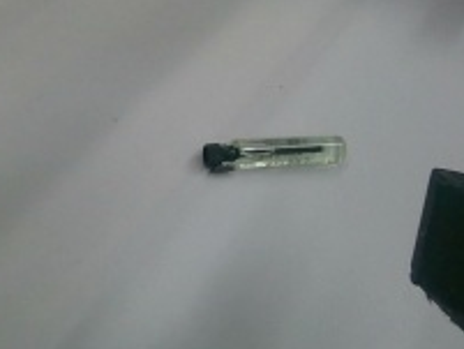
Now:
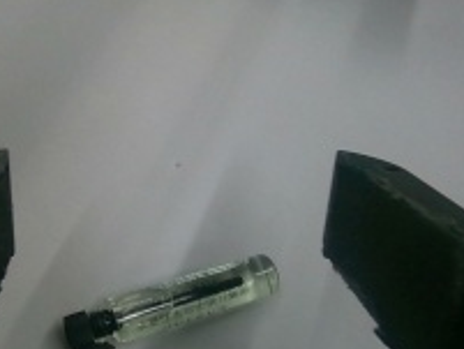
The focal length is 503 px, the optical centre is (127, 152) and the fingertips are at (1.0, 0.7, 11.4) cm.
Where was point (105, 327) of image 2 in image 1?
[230, 154]
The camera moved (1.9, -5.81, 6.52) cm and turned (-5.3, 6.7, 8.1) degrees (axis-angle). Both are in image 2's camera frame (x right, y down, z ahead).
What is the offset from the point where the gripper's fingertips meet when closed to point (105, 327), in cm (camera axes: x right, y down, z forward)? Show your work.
Same point in image 1: (230, 154)
Lens distortion: small
With the camera's turn undone = (230, 154) rotated by (5.3, -6.7, -8.1) degrees = (166, 98)
Disparity in y = 98 - 327 = -229 px
Pixels from centre = 98 - 152 = -54 px
Depth = (focal length × move down - pixels from centre × move ahead) / disparity = (503 × (-5.81) - (-54) × 6.52) / (-229) = (-2922.43 - (-352.08)) / (-229) = -2570.35 / (-229) = 11.2 cm
Right of the camera = (x - centre x) × depth / focal length = (105 - 127) × 11.2 / 503 = -0.5 cm
Down from the camera = (y - centre y) × depth / focal length = (327 - 152) × 11.2 / 503 = 3.9 cm
From the fingertips = (right, down, depth) - fingertips = (-0.5, 3.9, 11.2) - (1.0, 0.7, 11.4) = (-1.5, 3.2, -0.2) cm
If I closed now, would that point be between the fingertips? no
